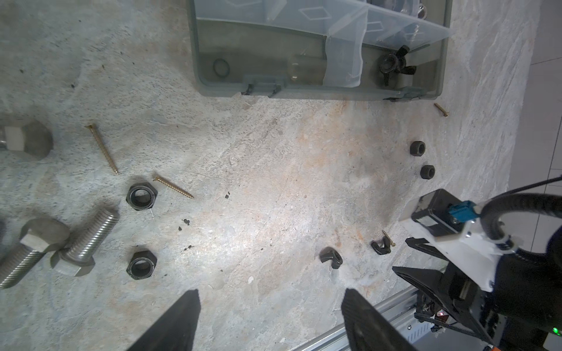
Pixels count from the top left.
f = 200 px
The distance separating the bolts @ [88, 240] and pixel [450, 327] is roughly 70 cm.
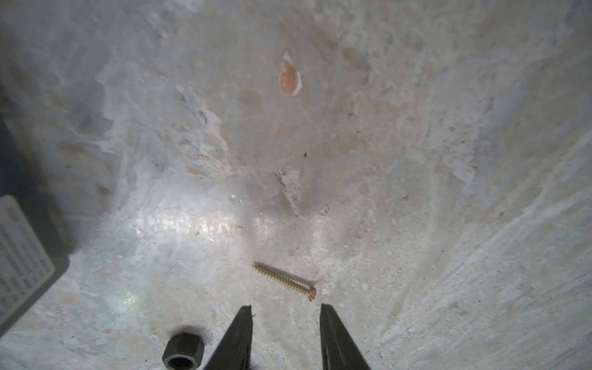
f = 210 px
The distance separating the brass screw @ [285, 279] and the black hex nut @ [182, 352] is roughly 8 cm.
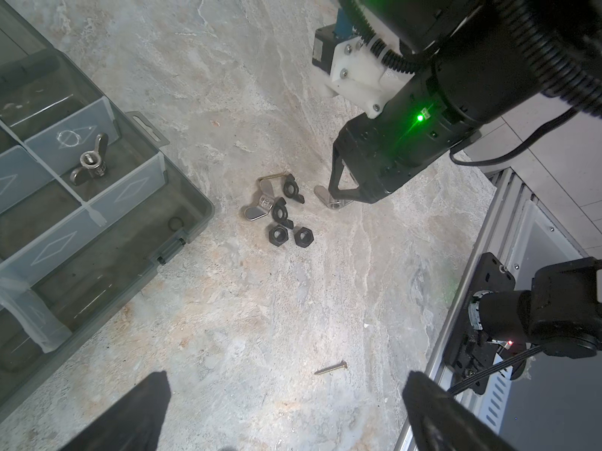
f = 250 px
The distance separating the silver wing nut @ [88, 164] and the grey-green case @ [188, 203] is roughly 9 cm.
